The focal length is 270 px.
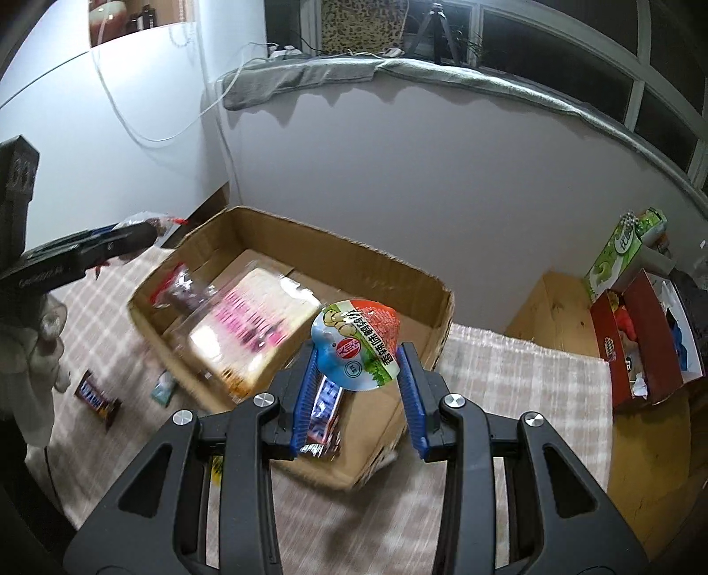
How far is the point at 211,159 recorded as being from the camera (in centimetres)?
63.8

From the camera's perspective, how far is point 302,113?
53.4cm

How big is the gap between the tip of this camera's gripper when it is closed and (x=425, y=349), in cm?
11.9

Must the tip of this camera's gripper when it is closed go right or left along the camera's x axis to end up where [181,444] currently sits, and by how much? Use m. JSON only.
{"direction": "left", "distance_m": 0.046}

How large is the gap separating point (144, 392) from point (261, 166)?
63.7 cm

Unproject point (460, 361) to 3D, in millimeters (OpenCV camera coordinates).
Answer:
(95, 73, 225)

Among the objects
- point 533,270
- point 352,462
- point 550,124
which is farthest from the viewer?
point 533,270

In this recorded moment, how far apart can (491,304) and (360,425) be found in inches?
29.00

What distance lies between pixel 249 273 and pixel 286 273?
0.185ft

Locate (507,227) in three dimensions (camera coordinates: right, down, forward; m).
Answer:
(0.373, -0.129, 0.586)

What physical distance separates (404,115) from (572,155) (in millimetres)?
380

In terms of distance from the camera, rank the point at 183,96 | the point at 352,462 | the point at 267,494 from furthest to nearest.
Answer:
the point at 183,96 > the point at 352,462 > the point at 267,494

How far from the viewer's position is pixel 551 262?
606mm

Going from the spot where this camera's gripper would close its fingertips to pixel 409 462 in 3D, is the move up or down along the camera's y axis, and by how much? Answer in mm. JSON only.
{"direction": "down", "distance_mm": 102}

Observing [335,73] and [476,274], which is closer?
[335,73]

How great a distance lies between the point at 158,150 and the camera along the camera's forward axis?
1.482ft

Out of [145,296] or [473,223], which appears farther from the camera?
[473,223]

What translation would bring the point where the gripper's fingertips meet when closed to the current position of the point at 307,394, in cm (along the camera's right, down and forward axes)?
(-1.7, 0.2, -4.4)

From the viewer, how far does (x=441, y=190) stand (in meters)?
0.580

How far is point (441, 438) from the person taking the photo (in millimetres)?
64

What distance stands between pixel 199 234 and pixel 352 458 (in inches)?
10.35

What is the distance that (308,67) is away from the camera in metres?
0.443

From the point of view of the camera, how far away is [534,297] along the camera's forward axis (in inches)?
26.45

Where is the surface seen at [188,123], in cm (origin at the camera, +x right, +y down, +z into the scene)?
(-41.9, -39.3, 50.8)

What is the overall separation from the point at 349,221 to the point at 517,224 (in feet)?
1.432

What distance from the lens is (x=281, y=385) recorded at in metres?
0.086
